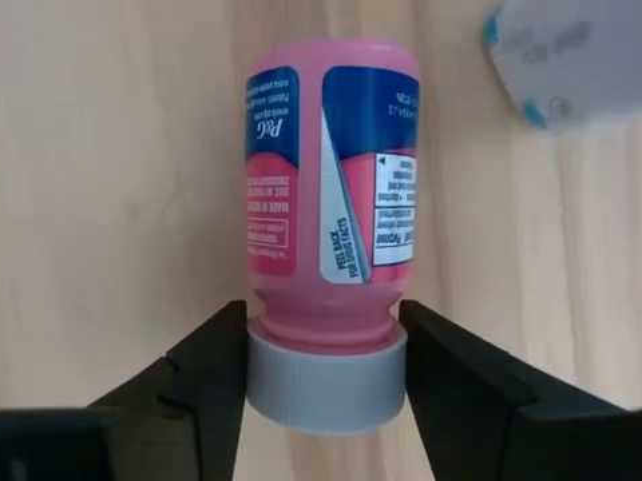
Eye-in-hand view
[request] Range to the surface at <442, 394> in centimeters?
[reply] 8.3
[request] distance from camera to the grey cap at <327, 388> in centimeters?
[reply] 8.7
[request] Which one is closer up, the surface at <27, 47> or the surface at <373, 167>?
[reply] surface at <373, 167>
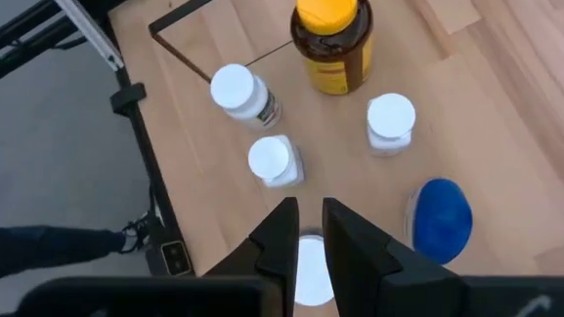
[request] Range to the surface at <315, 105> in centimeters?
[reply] 37.8
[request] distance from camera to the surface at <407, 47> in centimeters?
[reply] 40.3
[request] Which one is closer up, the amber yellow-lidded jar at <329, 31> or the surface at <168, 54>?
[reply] amber yellow-lidded jar at <329, 31>
